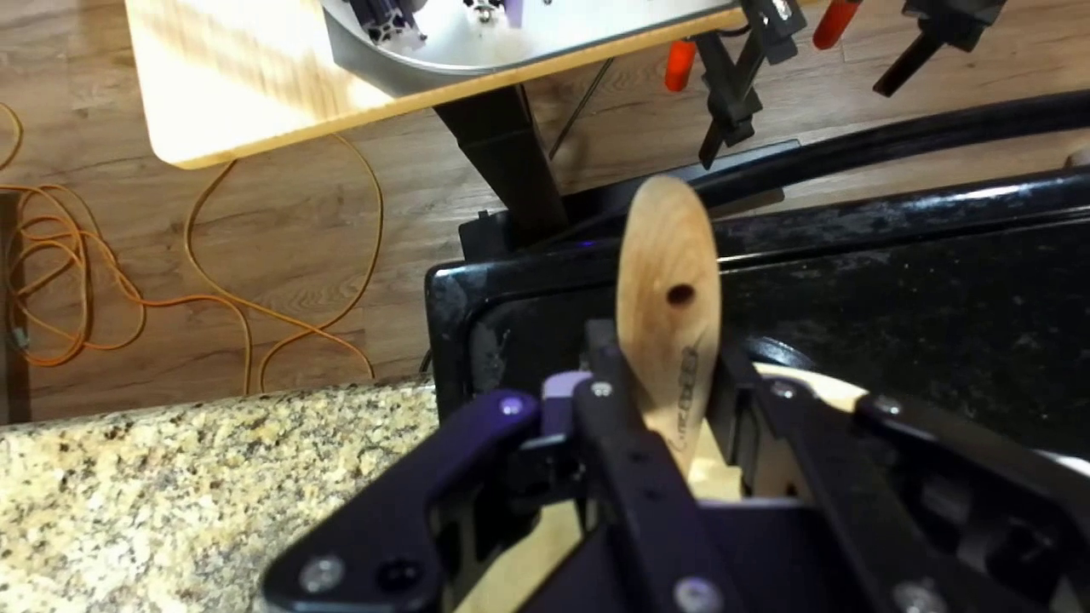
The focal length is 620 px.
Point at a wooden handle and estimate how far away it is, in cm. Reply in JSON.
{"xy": [668, 277], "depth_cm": 14.1}
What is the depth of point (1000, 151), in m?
1.20
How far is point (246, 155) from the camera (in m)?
0.41
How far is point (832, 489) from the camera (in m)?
0.09
